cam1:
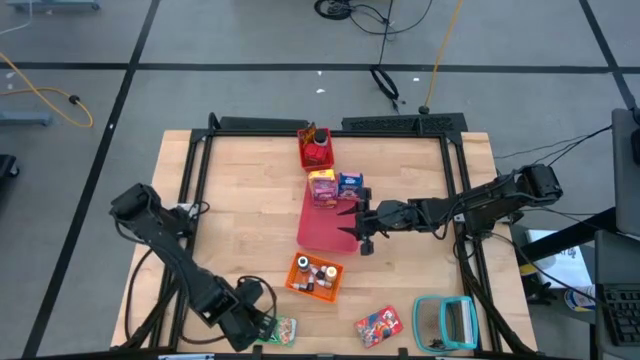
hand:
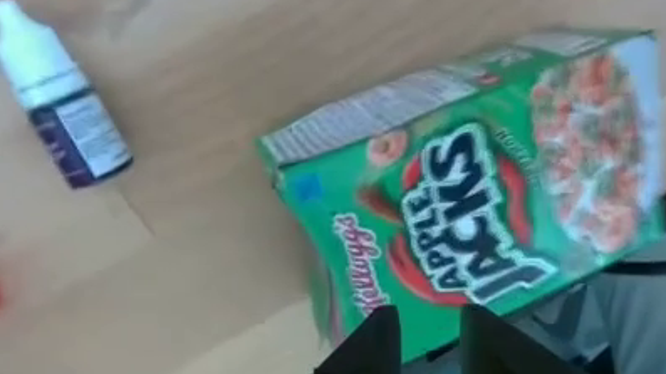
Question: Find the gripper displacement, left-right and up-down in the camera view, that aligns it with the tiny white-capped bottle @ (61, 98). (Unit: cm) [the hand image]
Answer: left 9.1 and up 4.0

